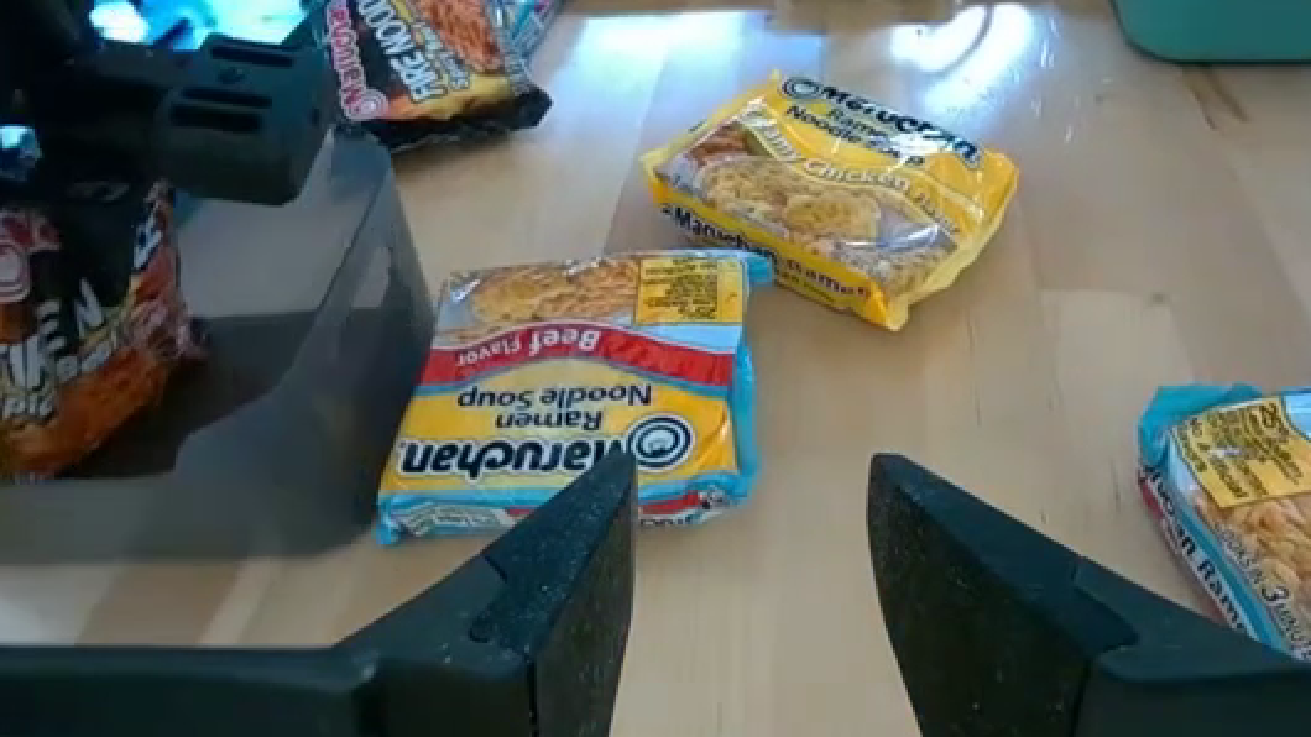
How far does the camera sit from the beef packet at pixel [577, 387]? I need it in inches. About 11.0 in.
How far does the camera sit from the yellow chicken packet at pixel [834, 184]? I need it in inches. About 13.2 in.
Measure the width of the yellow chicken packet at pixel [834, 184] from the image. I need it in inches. About 5.4 in.
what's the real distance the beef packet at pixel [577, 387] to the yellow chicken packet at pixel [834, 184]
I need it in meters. About 0.141 m.
